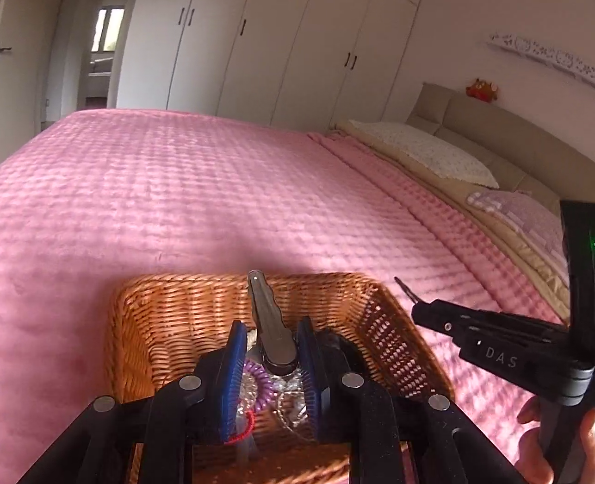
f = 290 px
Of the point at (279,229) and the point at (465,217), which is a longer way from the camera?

The point at (465,217)

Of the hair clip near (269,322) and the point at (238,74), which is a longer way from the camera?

The point at (238,74)

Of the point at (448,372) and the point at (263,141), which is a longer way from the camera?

The point at (263,141)

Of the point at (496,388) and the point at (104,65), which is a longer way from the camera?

The point at (104,65)

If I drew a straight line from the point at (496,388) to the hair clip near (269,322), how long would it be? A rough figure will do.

About 42 centimeters

